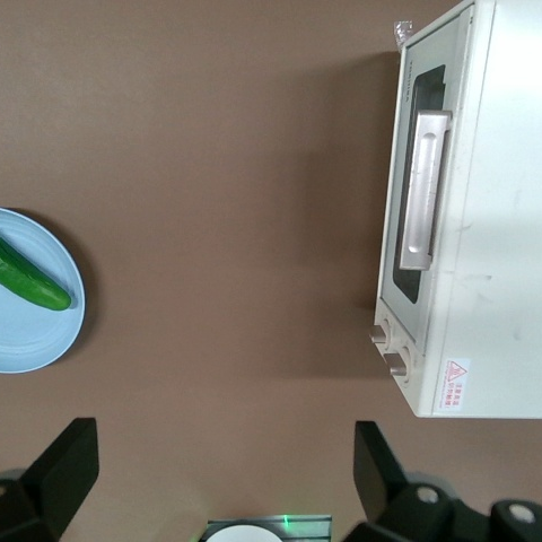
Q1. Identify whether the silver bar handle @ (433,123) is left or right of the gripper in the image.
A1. right

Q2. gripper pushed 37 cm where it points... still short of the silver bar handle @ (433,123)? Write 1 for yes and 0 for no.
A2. 0

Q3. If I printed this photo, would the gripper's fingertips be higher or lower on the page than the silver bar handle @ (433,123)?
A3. lower

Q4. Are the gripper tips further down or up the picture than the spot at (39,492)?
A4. up

